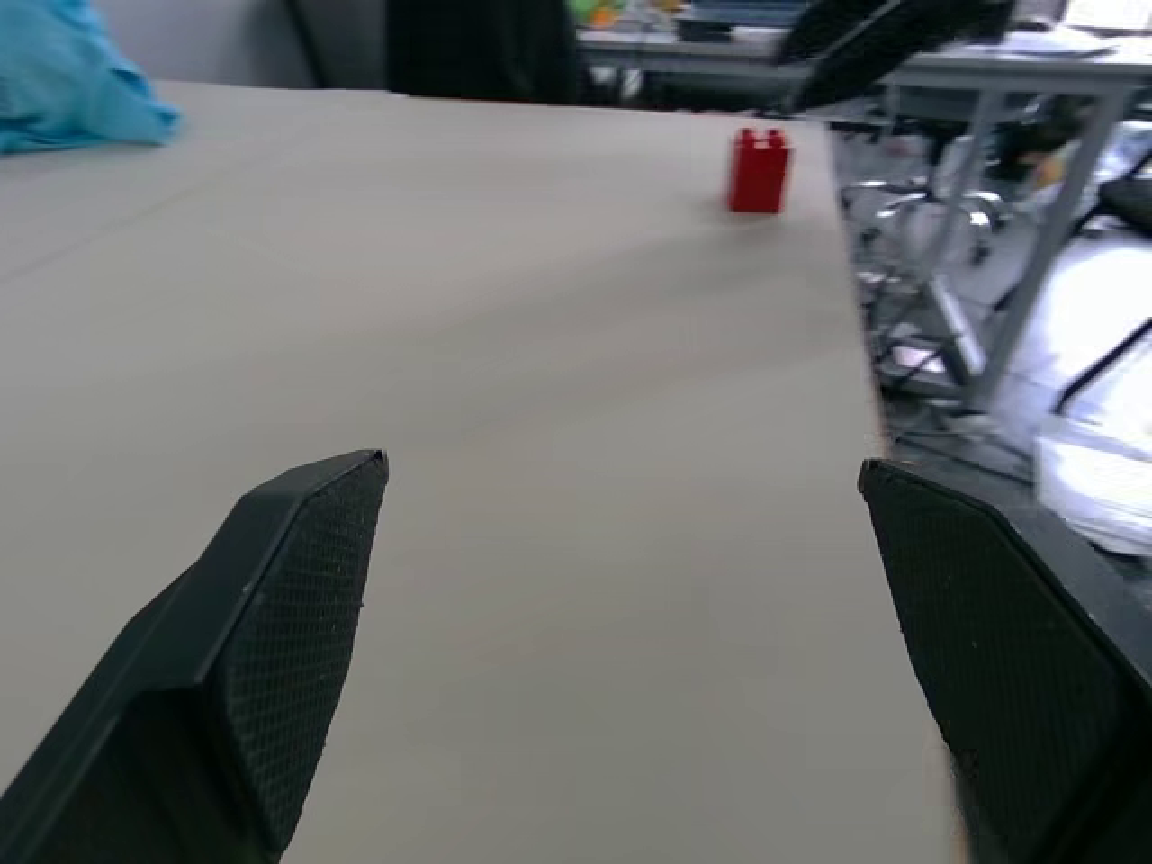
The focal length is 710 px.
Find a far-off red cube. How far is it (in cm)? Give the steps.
Position in the image: (760, 166)
Opposite edges: (754, 213), (762, 131)
Apparent size = √((762 - 754)² + (213 - 131)²) = 82 px
Actual size ≈ 5.0 cm
Depth = focal length × actual size / apparent size = 710 × 5.0 / 82 = 43.3 cm
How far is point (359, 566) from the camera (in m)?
0.089
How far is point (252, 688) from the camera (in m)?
0.061
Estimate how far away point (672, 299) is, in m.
0.337
